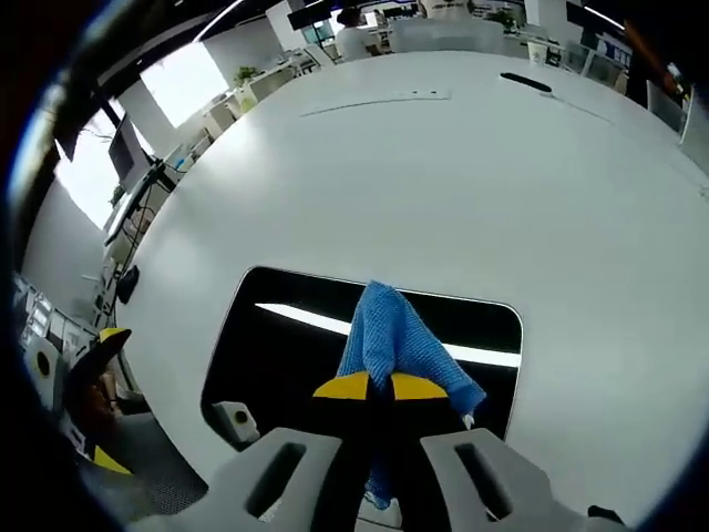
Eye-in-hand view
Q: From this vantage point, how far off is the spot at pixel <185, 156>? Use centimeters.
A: About 301.9cm
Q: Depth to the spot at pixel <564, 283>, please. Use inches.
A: About 4.8in
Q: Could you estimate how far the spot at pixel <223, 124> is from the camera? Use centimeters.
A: About 315.1cm
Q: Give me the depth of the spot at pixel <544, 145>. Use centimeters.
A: About 18.9cm
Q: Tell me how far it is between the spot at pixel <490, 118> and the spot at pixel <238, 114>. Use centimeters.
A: About 479.2cm
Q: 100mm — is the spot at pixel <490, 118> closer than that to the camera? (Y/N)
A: N
